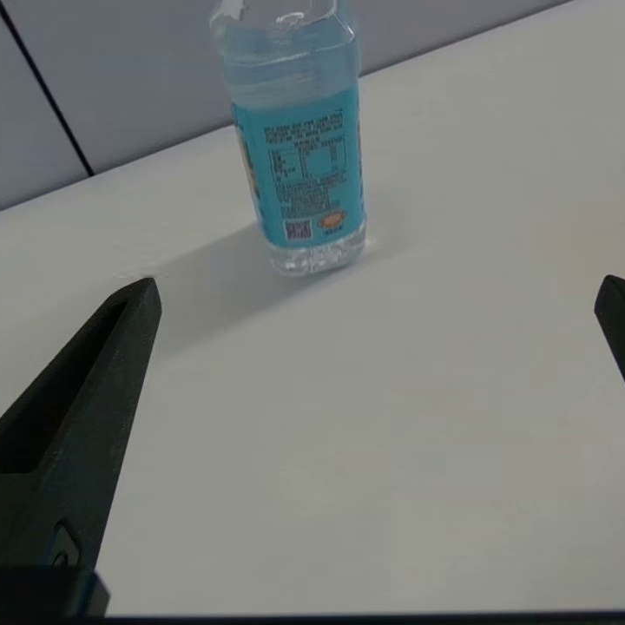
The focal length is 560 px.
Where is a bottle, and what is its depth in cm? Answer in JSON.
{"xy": [283, 40], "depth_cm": 21.4}
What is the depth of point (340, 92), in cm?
23.2
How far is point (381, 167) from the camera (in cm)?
36.4
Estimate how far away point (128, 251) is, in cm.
33.6
